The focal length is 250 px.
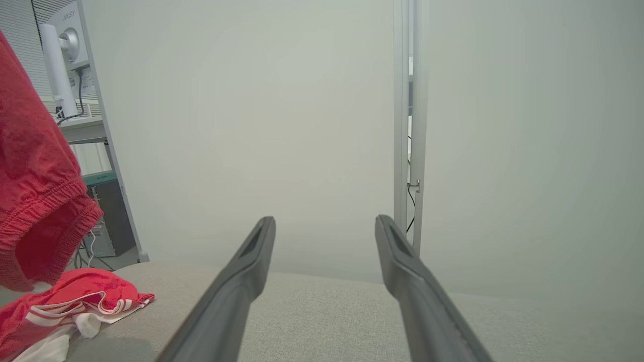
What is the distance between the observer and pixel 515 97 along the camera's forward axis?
0.527 metres

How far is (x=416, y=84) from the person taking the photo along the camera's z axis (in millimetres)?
584

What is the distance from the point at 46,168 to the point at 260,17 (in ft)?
1.977

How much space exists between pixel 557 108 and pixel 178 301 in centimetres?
82.6

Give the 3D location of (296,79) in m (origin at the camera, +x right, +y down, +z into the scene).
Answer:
(-0.062, -0.267, 0.651)

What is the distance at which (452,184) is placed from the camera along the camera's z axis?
0.610 meters

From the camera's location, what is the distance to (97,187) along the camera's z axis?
1374mm

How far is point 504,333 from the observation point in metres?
0.307

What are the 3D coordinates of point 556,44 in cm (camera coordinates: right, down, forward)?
(48.6, -28.1, 48.2)

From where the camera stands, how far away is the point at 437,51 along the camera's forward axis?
55.4cm

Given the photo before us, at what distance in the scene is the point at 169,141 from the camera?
0.799m

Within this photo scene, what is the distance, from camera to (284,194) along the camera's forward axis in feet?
2.410

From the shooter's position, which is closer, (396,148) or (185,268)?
(185,268)

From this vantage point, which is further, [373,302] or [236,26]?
[236,26]

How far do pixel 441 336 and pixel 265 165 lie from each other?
70.3cm

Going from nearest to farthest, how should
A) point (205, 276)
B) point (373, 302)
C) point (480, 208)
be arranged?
point (373, 302) → point (205, 276) → point (480, 208)

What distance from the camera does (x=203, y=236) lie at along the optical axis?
85.1 centimetres

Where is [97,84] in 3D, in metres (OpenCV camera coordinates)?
(-0.763, -0.334, 0.824)

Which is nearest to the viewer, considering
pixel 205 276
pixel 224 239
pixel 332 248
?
pixel 205 276

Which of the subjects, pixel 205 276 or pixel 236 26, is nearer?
pixel 205 276

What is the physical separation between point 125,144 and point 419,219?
0.990 meters

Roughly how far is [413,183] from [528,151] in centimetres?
25.5

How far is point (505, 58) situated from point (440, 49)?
13.5cm
